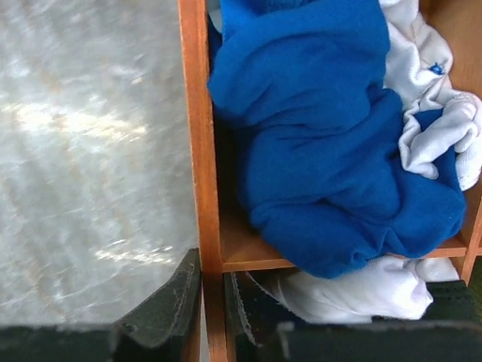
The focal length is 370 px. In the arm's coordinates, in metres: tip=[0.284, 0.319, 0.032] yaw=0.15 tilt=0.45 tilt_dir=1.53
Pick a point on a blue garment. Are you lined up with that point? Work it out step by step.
Blue garment: at (326, 191)
Where the gripper would land: (212, 258)
Offset right in the picture ≈ 0.030 m
Offset up in the picture ≈ 0.042 m
Picture right, in the arm's axes = (cos(yaw), sin(yaw)) = (cos(0.15), sin(0.15)) = (0.989, 0.149)
Picture up, in the arm's axes = (-sin(yaw), cos(yaw)) = (-0.149, 0.989)
Move = offset right * picture right + offset up * picture up = 0.030 * (0.989, 0.149) + 0.042 * (-0.149, 0.989) = (0.023, 0.046) m
New position = tip + move = (0.284, 0.319) + (0.023, 0.046) = (0.307, 0.365) m
Distance to move = sqrt(0.023^2 + 0.046^2) = 0.051 m
Lined up (within 0.02 m)? 0.051 >= 0.02, so no
